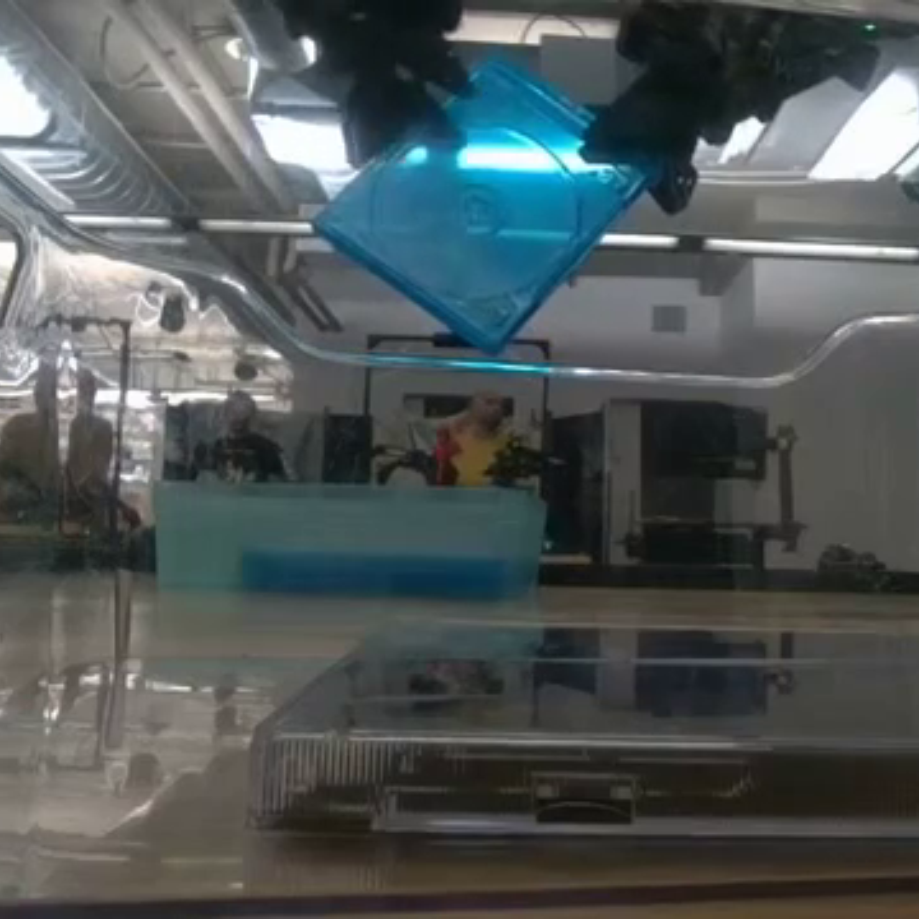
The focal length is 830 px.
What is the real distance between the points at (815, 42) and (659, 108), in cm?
12.5
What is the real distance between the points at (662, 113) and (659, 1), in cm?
9.0
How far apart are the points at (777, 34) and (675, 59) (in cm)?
8.2
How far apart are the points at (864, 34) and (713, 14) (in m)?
0.136
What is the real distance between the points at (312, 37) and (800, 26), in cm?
31.6
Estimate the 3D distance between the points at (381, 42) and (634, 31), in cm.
18.0
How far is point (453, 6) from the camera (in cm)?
57.3
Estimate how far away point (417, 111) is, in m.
0.548
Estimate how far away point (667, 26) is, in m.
0.547
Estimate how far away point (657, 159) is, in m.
0.545
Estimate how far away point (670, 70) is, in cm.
51.5
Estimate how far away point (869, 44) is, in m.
0.547
